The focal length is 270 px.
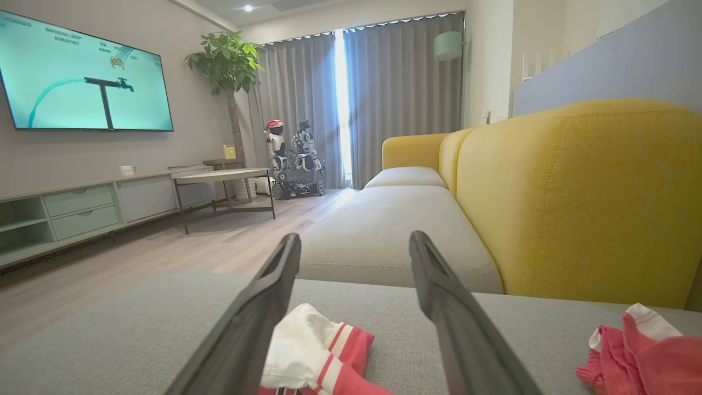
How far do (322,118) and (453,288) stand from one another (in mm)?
3981

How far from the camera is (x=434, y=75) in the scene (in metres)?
3.33

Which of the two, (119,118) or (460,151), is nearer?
(460,151)

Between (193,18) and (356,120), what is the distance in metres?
2.19

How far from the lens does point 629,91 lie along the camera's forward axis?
65.1cm

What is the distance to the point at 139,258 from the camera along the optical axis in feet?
5.69

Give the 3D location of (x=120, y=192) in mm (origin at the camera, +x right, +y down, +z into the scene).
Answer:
(-1697, -201, 1944)

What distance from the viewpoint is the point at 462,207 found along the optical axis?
49.59 inches

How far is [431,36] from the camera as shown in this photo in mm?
3236

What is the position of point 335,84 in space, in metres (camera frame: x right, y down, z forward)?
(-0.208, -1.826, 3.628)

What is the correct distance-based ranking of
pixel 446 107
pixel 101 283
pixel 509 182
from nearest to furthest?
pixel 509 182 < pixel 101 283 < pixel 446 107

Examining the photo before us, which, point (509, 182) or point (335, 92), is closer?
point (509, 182)

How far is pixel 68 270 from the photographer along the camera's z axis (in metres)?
1.59

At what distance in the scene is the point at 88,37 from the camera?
6.253ft

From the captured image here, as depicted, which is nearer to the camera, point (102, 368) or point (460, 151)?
point (102, 368)

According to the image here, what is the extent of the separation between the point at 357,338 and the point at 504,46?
2.04 meters

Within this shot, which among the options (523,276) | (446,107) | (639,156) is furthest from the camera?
(446,107)

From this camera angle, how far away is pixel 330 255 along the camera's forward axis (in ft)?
2.29

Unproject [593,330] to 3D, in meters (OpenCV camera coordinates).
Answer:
(0.304, 0.138, 0.326)

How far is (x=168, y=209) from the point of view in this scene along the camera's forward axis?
233.8 cm

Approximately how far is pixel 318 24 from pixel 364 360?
4212mm

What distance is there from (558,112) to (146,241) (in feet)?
8.43

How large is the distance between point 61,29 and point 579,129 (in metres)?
2.98
